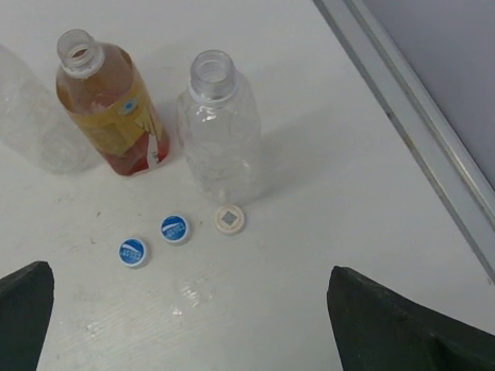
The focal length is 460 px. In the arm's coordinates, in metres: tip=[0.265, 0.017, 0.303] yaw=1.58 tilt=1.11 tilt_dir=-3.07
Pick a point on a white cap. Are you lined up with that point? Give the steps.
White cap: pixel (230, 217)
Spot straight below the gripper: (227, 305)
Offset right in the image ≈ 0.004 m
Offset up in the image ≈ 0.085 m
Image right, in the arm's axes = (cos(yaw), sin(yaw)) = (cos(1.58), sin(1.58)) = (-0.009, 1.000)
Image up, in the arm's axes = (-sin(yaw), cos(yaw)) = (-1.000, -0.009)
Move = offset right * image right + offset up * image up = 0.004 * (-0.009, 1.000) + 0.085 * (-1.000, -0.009) = (-0.085, 0.003) m
Target = tip + move = (0.265, 0.017) + (-0.085, 0.003) = (0.180, 0.020) m
Distance to move = sqrt((-0.085)^2 + 0.003^2) = 0.085 m
Lined up (within 0.02 m)? 0.085 >= 0.02, so no
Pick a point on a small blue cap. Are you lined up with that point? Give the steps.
Small blue cap: pixel (133, 251)
Spot straight below the gripper: (227, 305)
Offset right in the image ≈ -0.090 m
Offset up in the image ≈ 0.051 m
Image right, in the arm's axes = (cos(yaw), sin(yaw)) = (cos(1.58), sin(1.58)) = (-0.009, 1.000)
Image up, in the arm's axes = (-sin(yaw), cos(yaw)) = (-1.000, -0.009)
Move = offset right * image right + offset up * image up = -0.090 * (-0.009, 1.000) + 0.051 * (-1.000, -0.009) = (-0.050, -0.090) m
Target = tip + move = (0.265, 0.017) + (-0.050, -0.090) = (0.215, -0.073) m
Distance to move = sqrt((-0.050)^2 + (-0.090)^2) = 0.103 m
Lined up (within 0.02 m)? 0.103 >= 0.02, so no
